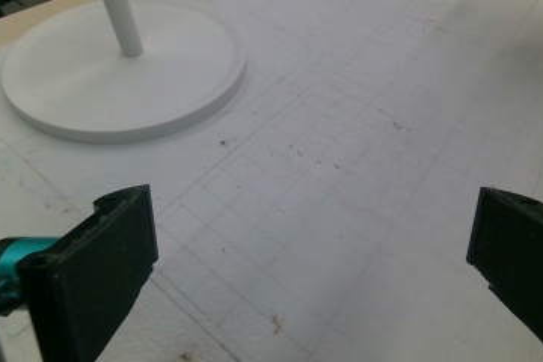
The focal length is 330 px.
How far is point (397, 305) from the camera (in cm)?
18.9
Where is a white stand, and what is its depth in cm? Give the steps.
Position in the image: (98, 94)
Endpoints: (2, 71), (243, 71)
Span in the image = 243 - 2 = 241 px
Physical span ≈ 20.1 cm
Distance = focal length · physical span / span in the image = 330 · 20.1 / 241 = 27.5 cm
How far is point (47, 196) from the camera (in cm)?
21.6
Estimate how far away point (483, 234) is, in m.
0.090
